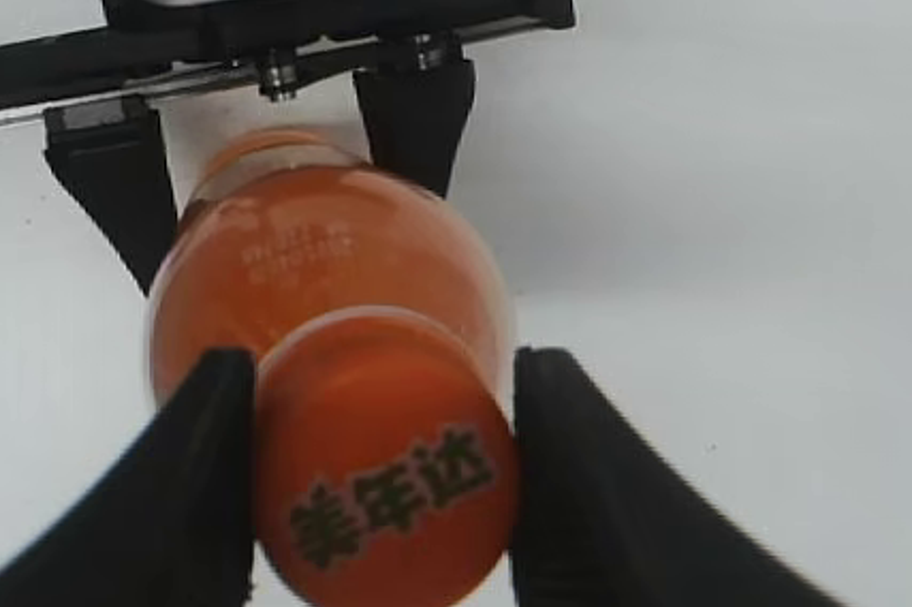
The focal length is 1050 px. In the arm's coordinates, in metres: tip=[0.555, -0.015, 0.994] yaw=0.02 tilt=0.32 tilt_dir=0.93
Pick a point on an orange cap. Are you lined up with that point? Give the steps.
Orange cap: pixel (381, 486)
Spot straight below the gripper: (388, 433)
Error right in the picture: about -0.003 m
Error up in the picture: about 0.000 m
Picture right, in the arm's axes = (cos(yaw), sin(yaw)) = (cos(0.02), sin(0.02)) = (1.000, 0.020)
Picture up, in the arm's axes = (-sin(yaw), cos(yaw)) = (-0.020, 1.000)
Move = error right * picture right + error up * picture up = -0.003 * (1.000, 0.020) + 0.000 * (-0.020, 1.000) = (-0.003, 0.000) m
Target = tip + move = (0.555, -0.015) + (-0.003, 0.000) = (0.552, -0.015) m
Distance to move = sqrt((-0.003)^2 + 0.000^2) = 0.003 m
Lined up (within 0.02 m)? 0.003 < 0.02, so yes
